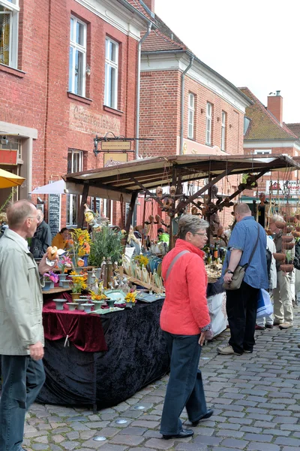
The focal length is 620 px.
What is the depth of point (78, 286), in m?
6.240
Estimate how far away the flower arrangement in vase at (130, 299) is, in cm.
601.2
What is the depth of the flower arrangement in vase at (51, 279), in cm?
618.4
